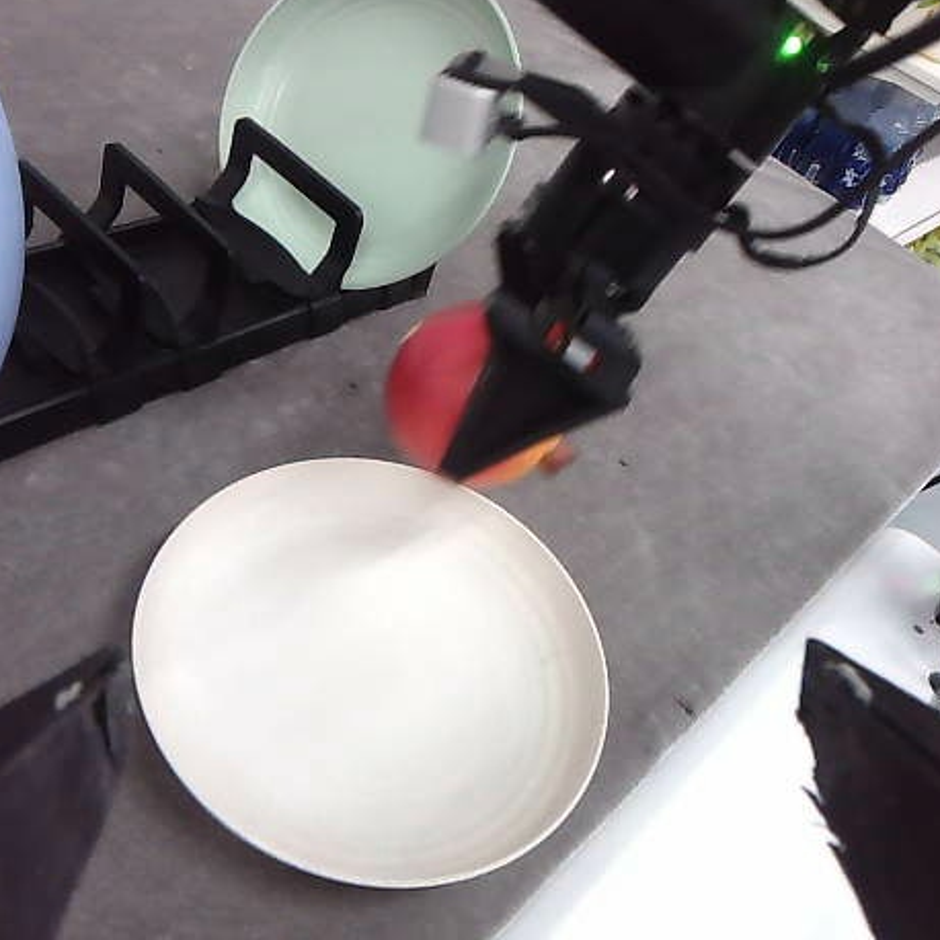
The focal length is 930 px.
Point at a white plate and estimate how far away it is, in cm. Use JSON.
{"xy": [370, 663], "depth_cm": 41.2}
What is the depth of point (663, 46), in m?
0.312
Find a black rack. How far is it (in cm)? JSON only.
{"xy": [142, 308], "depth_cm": 44.4}
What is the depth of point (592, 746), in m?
0.397
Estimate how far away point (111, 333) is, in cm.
45.6
